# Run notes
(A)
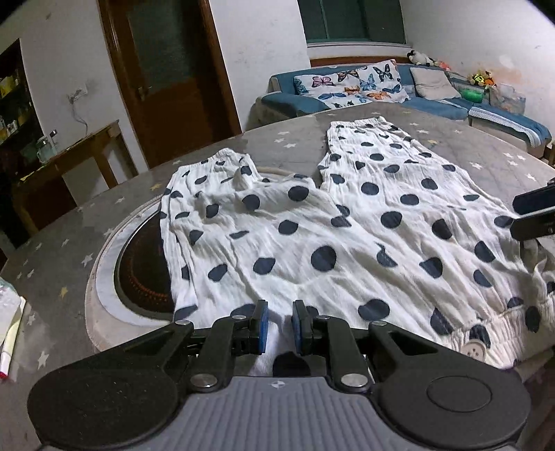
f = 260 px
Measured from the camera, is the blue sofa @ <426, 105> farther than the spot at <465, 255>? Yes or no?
yes

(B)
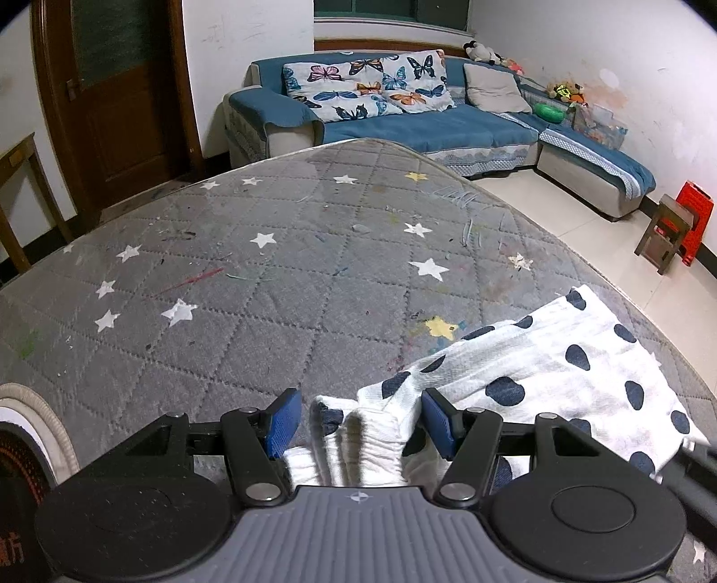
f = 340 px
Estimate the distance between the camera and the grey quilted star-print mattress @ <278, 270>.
26 cm

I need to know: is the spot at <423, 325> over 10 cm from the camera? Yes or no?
yes

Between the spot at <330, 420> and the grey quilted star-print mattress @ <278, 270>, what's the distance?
15 cm

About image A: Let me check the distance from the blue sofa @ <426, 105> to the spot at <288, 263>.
245 cm

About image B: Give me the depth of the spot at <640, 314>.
24 cm

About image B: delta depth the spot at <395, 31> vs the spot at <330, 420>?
185 cm

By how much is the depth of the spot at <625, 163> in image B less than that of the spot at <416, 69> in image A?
43 cm

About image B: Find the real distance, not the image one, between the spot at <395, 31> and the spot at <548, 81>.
139 cm

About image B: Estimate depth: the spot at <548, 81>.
204 cm

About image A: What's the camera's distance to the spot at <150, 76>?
171 cm

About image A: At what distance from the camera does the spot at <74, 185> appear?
172 cm

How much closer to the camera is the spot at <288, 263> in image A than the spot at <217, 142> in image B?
149 cm

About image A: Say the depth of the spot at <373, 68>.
190 cm

